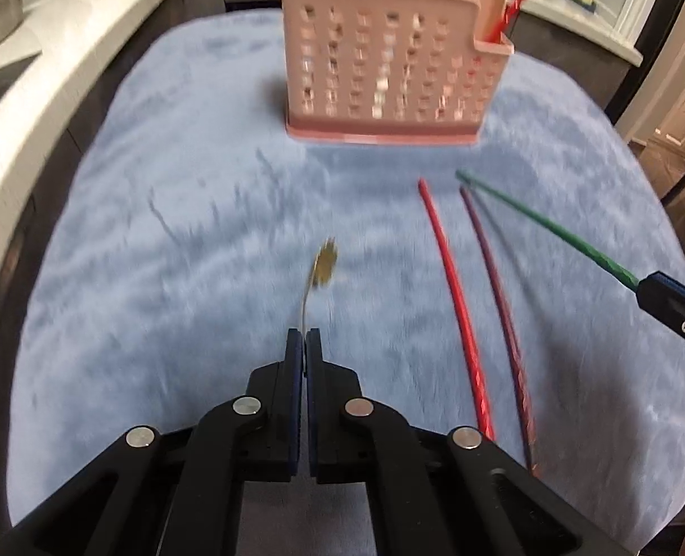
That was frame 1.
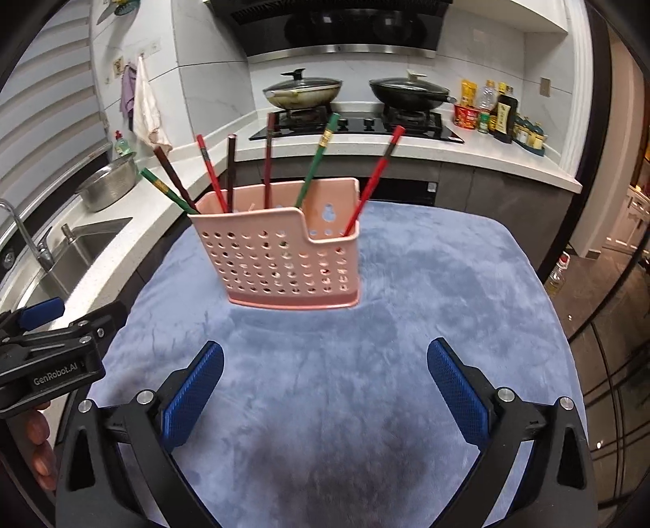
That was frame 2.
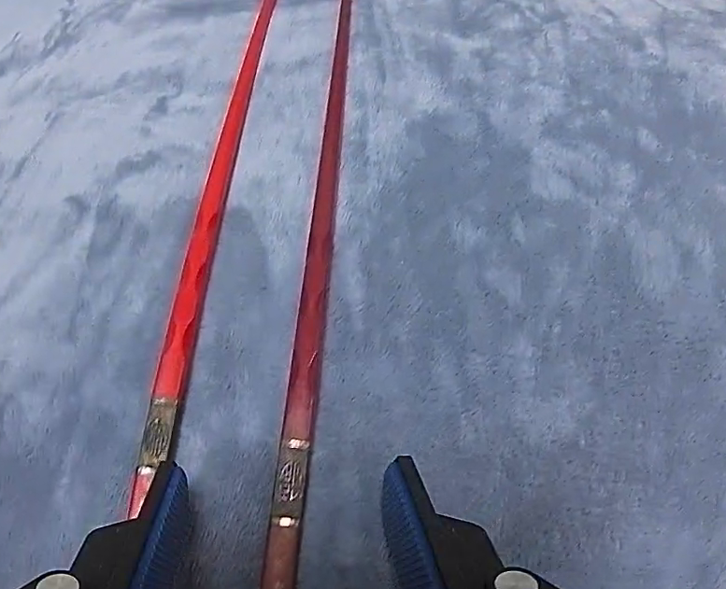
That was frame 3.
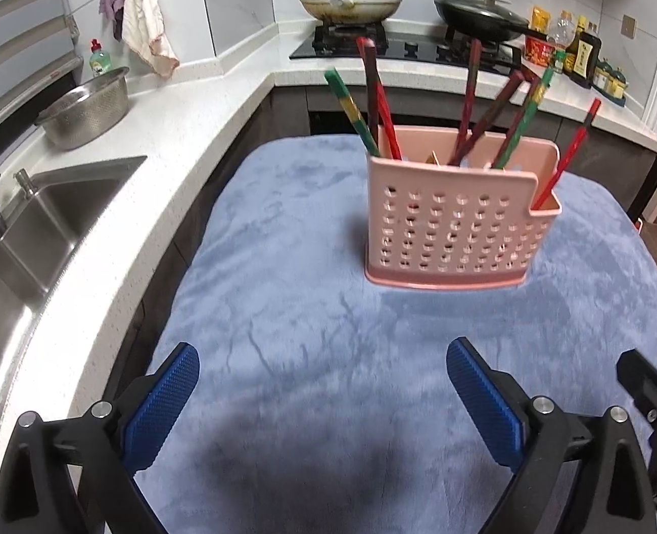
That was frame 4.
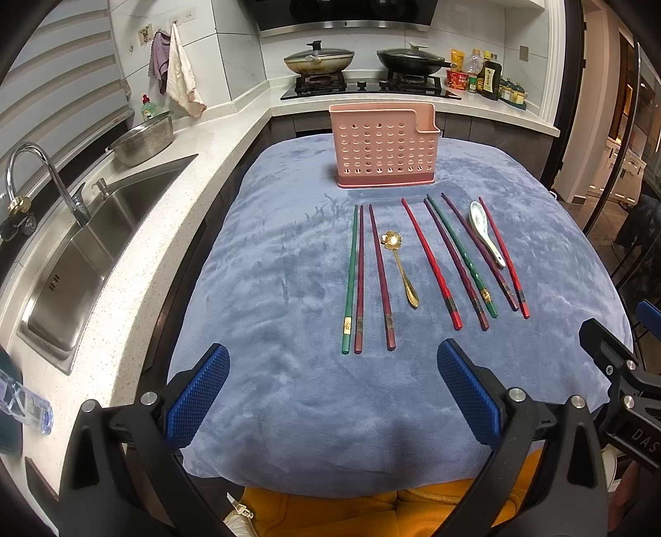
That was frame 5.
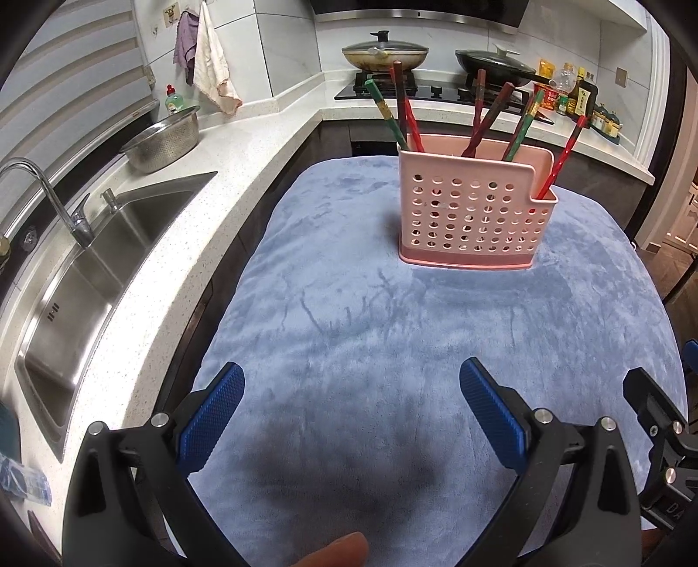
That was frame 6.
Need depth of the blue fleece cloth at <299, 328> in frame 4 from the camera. 28.8 centimeters
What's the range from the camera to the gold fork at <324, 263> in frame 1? 22.8 centimeters
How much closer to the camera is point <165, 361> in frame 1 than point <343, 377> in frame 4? 7.1 centimeters
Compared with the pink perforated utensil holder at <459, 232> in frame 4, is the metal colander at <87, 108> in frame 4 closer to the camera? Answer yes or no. no
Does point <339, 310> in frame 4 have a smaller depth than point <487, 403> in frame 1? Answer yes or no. no
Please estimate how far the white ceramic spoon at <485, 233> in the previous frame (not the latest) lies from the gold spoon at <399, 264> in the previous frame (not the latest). 15.6 centimeters
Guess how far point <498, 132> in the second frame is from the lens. 77.7 centimeters
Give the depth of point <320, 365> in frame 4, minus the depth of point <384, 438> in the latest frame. 6.3 centimeters
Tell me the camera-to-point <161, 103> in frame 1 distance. 28.3 centimeters
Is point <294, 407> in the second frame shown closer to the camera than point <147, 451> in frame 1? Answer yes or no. no
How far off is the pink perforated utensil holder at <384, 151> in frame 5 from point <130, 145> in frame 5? 77.2 centimeters
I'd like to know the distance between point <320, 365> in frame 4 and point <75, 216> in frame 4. 61.2 centimeters
